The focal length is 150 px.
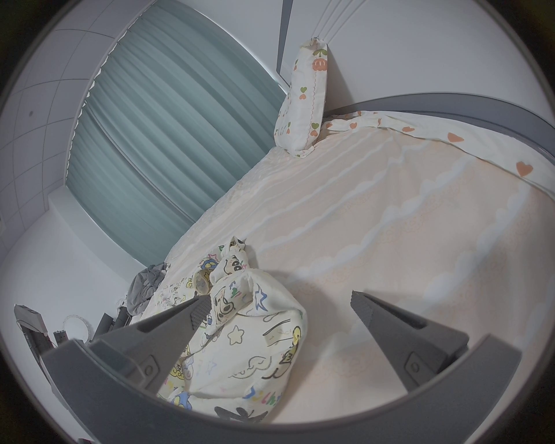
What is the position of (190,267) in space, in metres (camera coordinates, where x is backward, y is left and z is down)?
(-0.461, 0.301, 0.156)

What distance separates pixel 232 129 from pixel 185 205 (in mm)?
1008

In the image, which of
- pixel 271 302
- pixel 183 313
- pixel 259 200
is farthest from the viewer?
pixel 259 200

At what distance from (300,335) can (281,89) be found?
1606 millimetres

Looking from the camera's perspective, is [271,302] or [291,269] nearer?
[271,302]

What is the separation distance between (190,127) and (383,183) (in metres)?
1.651

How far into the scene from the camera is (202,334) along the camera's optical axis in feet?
0.555

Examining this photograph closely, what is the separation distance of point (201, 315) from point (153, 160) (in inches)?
75.43

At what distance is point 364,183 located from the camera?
18.5 cm

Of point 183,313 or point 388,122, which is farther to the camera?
point 388,122

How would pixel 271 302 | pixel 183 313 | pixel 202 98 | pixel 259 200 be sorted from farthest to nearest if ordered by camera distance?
pixel 202 98 > pixel 259 200 > pixel 271 302 > pixel 183 313

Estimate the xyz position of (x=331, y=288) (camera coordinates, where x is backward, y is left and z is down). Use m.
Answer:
(-0.122, -0.048, 0.058)

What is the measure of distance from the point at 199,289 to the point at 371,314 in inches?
10.34

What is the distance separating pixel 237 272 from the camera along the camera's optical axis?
0.591 ft

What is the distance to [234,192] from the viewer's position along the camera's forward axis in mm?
839

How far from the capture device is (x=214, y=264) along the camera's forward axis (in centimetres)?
25.6

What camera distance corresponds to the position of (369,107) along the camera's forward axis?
1.103 ft

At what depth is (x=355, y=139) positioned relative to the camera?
0.988 ft

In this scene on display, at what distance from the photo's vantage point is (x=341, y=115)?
511mm

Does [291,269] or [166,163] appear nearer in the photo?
[291,269]

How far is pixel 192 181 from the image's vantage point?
1.462 meters

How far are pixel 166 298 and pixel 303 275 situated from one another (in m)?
0.474

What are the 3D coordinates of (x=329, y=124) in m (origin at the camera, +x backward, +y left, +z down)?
(-0.418, -0.172, -0.318)
